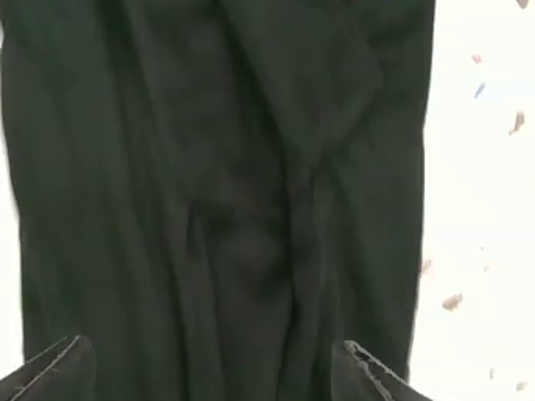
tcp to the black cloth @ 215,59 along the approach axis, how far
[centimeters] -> ~19.7 cm
